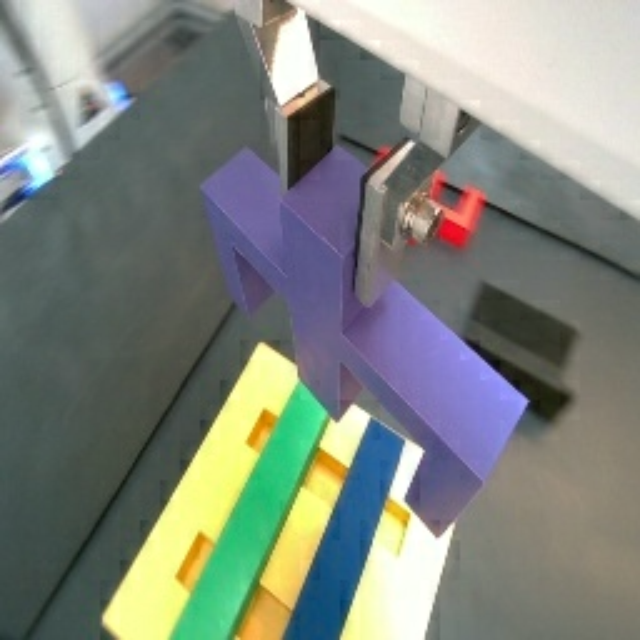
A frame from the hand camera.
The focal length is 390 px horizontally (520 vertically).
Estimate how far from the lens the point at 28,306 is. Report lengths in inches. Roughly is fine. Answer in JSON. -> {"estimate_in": 14}
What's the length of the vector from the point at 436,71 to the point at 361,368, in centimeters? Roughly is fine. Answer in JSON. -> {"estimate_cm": 11}
